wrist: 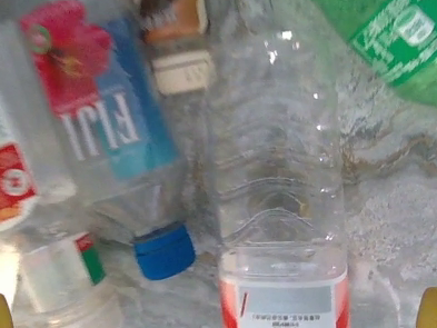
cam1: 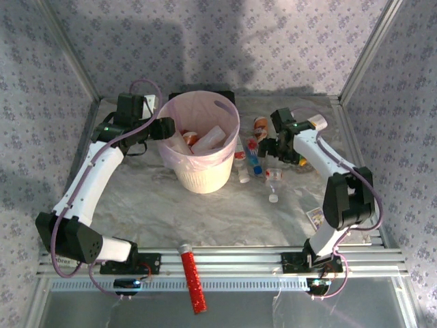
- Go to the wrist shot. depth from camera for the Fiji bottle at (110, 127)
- That's 20.7 cm.
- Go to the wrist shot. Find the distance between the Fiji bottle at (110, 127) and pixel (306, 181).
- I'd say 10.5 cm.
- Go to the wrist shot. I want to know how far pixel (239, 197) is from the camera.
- 22.3 cm from the camera.
